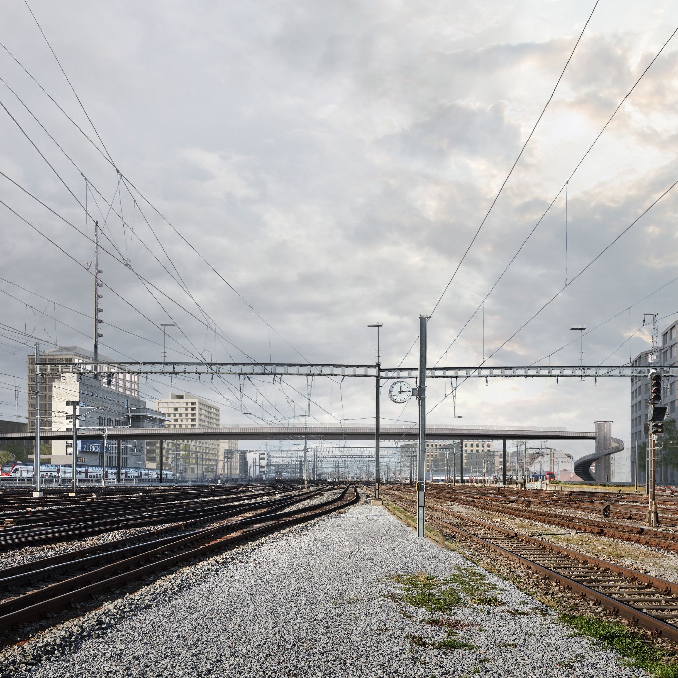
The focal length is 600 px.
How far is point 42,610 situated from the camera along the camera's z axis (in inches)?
374

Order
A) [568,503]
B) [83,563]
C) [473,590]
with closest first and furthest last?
1. [473,590]
2. [83,563]
3. [568,503]

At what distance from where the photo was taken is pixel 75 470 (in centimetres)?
5644

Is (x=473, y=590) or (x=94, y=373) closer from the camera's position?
(x=473, y=590)

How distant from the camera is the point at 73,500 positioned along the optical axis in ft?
133

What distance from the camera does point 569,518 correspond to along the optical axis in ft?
91.5

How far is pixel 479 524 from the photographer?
24969mm

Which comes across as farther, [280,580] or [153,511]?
[153,511]

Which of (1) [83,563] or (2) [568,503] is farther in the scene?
(2) [568,503]

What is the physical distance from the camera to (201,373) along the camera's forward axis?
135 feet

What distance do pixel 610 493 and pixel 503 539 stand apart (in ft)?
122

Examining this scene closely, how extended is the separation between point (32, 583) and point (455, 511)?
23.9 meters

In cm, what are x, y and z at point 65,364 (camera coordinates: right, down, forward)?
(-1802, 168, 3956)

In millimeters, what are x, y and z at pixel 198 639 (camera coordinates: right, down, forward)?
(-1985, 4230, 8469)

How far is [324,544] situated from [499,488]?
195ft

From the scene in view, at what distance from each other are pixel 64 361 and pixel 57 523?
19.6 metres

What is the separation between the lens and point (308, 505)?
37.8 meters

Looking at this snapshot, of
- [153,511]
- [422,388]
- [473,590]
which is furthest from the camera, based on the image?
[153,511]

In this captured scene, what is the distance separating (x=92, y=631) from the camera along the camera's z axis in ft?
28.6

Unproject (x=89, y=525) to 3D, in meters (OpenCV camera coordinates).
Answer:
(-9.90, 7.41, 23.83)

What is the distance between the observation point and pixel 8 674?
7.08 meters

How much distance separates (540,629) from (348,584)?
14.4 feet

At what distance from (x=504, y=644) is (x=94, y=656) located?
544 centimetres
